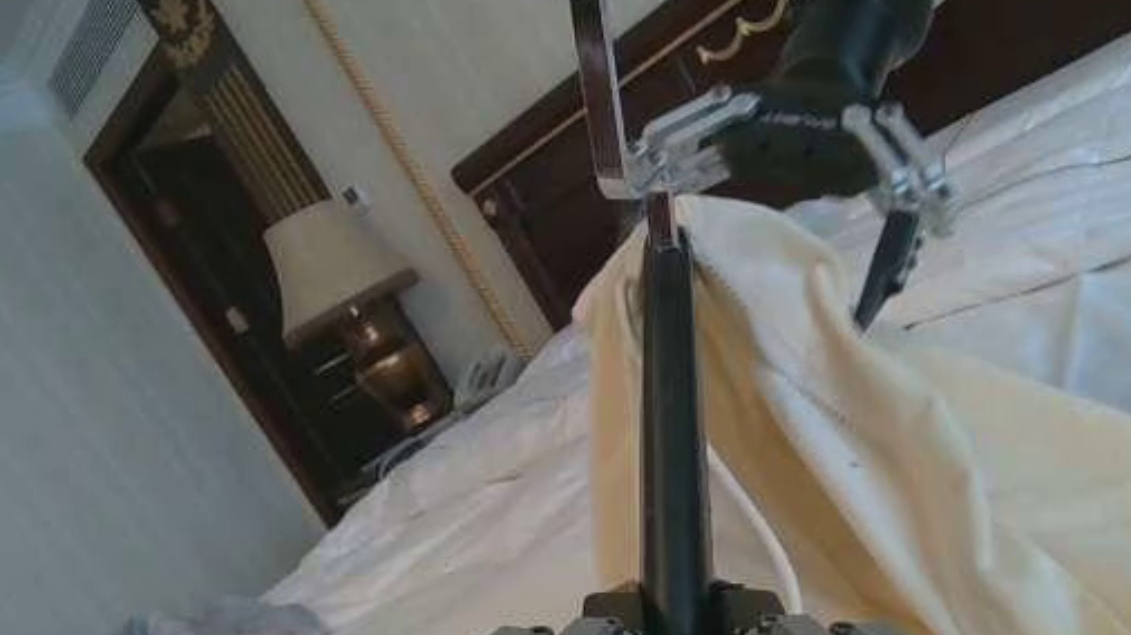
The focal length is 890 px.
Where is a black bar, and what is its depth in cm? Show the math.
Location: (676, 463)
Edges: (642, 442), (702, 439)
Span in pixels = √((702 − 642)² + (442 − 439)²) = 60 px
Actual span ≈ 1.7 cm
Distance = focal length × actual span / span in pixels = 890 × 1.7 / 60 = 25.2 cm
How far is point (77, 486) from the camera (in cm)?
314.2
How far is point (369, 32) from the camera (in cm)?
242.8
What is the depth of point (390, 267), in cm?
255.3
